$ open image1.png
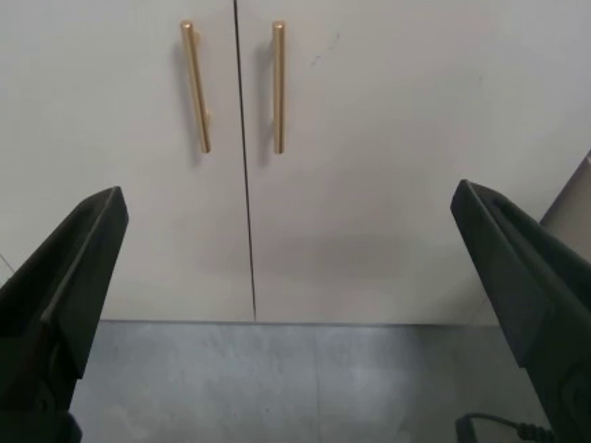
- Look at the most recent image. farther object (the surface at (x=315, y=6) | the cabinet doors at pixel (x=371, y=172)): the cabinet doors at pixel (x=371, y=172)
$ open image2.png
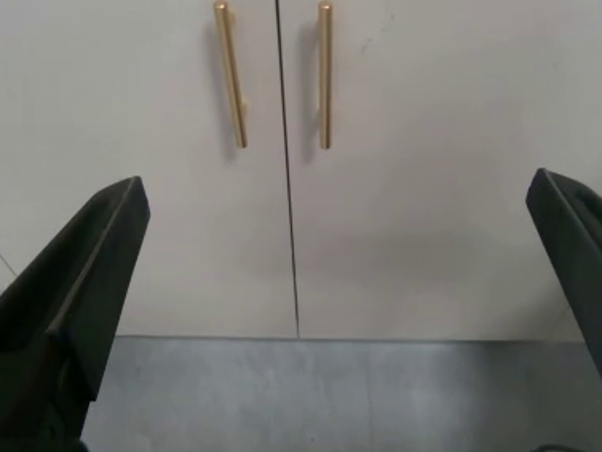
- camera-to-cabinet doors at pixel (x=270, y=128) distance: 0.46 meters
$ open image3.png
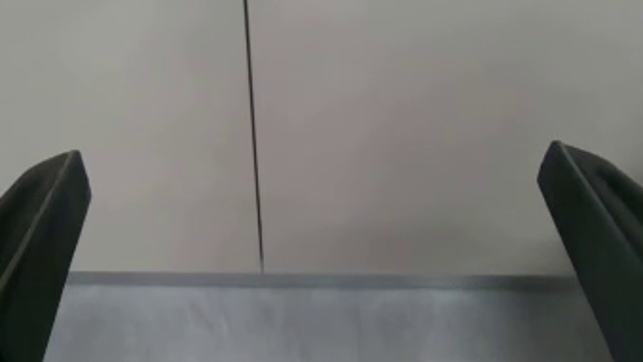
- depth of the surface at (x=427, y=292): 0.79 meters
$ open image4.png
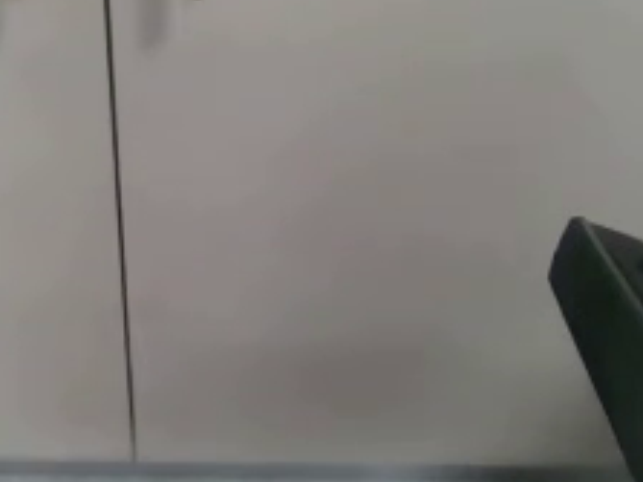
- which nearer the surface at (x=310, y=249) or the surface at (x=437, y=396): the surface at (x=310, y=249)
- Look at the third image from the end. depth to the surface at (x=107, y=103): 0.44 meters
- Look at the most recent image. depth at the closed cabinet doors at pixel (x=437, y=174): 0.49 meters
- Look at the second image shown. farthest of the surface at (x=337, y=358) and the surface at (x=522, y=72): the surface at (x=337, y=358)
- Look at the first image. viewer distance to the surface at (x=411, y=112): 0.44 meters
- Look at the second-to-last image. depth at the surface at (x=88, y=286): 0.76 meters
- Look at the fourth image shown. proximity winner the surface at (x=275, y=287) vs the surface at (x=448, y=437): the surface at (x=275, y=287)
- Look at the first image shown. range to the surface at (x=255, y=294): 0.67 meters
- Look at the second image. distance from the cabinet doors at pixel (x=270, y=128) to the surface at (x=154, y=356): 0.58 meters
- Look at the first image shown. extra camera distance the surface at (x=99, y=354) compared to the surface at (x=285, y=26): 0.47 meters
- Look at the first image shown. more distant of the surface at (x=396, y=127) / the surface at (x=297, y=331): the surface at (x=297, y=331)
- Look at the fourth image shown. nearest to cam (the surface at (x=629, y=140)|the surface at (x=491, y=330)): the surface at (x=629, y=140)
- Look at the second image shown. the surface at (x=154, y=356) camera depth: 0.90 meters
